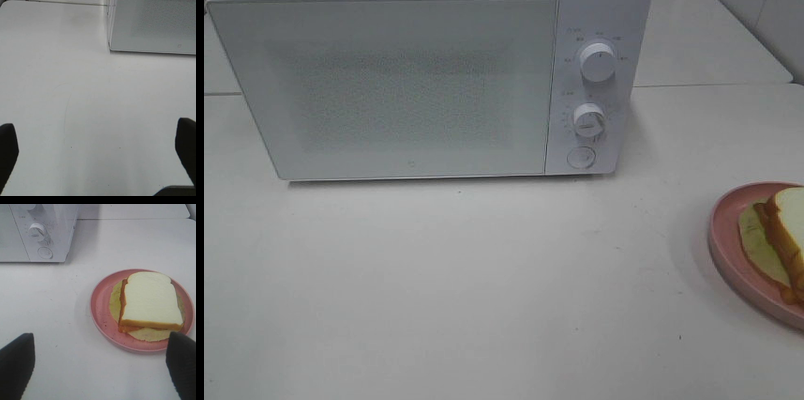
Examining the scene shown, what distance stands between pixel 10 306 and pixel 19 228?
0.176 meters

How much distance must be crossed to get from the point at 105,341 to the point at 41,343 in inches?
4.83

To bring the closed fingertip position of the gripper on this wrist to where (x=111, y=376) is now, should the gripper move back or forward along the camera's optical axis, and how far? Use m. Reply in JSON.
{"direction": "forward", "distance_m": 0.226}

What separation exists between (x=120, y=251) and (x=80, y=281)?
0.514 feet

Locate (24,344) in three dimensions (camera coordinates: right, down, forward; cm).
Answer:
(-3.7, 2.1, 10.4)

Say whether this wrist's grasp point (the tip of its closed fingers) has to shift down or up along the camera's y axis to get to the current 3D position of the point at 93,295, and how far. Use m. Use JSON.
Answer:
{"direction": "up", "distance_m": 0.040}

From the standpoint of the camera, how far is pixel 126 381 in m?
0.341

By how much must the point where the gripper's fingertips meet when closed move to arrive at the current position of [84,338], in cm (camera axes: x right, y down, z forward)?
(-2.7, 4.3, 27.5)

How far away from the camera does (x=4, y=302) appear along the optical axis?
0.467 meters

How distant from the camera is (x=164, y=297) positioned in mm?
390

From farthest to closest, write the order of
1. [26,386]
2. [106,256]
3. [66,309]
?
1. [106,256]
2. [66,309]
3. [26,386]

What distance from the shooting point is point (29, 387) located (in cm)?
34.9

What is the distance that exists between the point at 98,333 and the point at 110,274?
145 millimetres

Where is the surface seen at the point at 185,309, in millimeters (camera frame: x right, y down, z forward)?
(179, 14, 418)

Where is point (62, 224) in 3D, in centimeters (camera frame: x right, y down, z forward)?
(-8.4, -18.3, 47.9)

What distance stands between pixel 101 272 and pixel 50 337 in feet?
0.681

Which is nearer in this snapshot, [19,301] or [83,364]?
[83,364]

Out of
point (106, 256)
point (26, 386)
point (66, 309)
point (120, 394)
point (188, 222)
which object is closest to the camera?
point (26, 386)

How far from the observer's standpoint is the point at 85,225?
2.174 feet

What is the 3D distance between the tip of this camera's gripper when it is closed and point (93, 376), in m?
0.249

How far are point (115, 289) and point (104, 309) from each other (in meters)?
0.052

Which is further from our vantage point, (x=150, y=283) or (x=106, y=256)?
(x=106, y=256)

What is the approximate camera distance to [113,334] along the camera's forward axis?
15.48 inches

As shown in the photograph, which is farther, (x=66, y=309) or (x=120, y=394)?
(x=66, y=309)

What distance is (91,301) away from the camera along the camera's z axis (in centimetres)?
42.2

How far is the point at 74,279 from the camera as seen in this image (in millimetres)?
506

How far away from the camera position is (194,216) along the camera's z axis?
67.8cm
